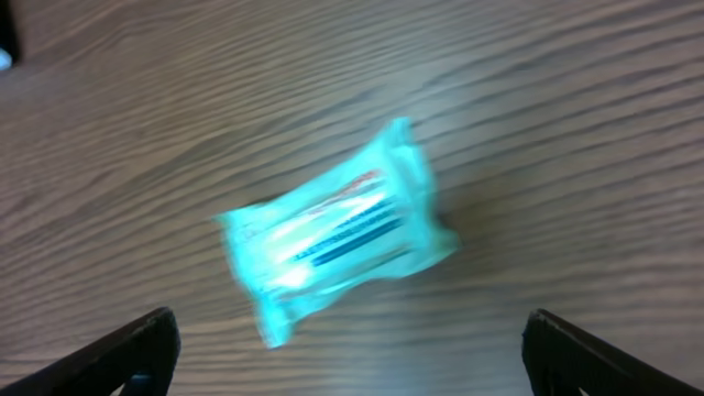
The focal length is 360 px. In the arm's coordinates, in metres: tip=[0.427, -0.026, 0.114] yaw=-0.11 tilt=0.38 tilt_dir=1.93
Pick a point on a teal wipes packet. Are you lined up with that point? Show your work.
Teal wipes packet: pixel (345, 232)
Where the gripper would land: (379, 251)
Offset right in the image ≈ -0.017 m
Offset up in the image ≈ 0.009 m
Image right, in the arm's axes = (cos(yaw), sin(yaw)) = (cos(-0.11), sin(-0.11)) = (0.994, -0.110)
Image up, in the arm's axes = (-sin(yaw), cos(yaw)) = (0.110, 0.994)
Move = offset right × image right + offset up × image up = -0.017 × (0.994, -0.110) + 0.009 × (0.110, 0.994) = (-0.016, 0.011) m
Goal = tip + move = (0.427, -0.026) + (-0.016, 0.011) = (0.411, -0.015) m
Distance to move = √((-0.016)² + 0.011²) = 0.019 m
Lined up (within 0.02 m)? 0.019 < 0.02, so yes
